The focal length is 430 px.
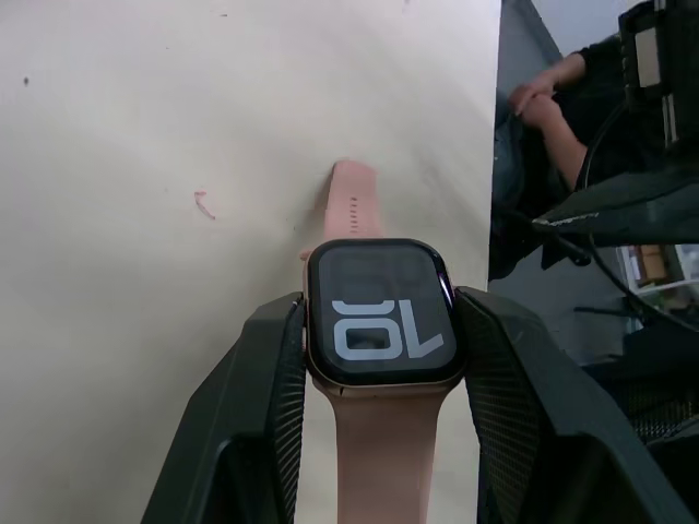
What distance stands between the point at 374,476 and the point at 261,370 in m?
0.04

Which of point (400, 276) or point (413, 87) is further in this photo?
point (413, 87)

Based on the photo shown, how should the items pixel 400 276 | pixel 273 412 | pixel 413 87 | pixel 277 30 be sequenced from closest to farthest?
1. pixel 273 412
2. pixel 400 276
3. pixel 277 30
4. pixel 413 87

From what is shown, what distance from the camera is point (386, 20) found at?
0.842ft

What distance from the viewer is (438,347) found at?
0.286 feet

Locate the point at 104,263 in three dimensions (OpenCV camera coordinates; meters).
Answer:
(-0.065, 0.001, 0.118)

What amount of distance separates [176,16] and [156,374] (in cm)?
12.9

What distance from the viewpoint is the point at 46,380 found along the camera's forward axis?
102 millimetres

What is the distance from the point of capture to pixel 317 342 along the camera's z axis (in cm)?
8.7

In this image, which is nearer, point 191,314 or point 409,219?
point 191,314

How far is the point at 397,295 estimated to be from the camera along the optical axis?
3.75 inches

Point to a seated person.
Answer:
(546, 108)

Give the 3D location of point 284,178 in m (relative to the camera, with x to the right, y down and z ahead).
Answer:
(-0.023, -0.032, 0.170)

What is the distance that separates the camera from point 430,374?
8.3 centimetres

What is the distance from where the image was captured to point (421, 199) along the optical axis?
9.04 inches

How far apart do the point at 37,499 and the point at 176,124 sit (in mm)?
112

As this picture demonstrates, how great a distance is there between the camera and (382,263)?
0.332 ft

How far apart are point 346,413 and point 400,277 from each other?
3.2 cm
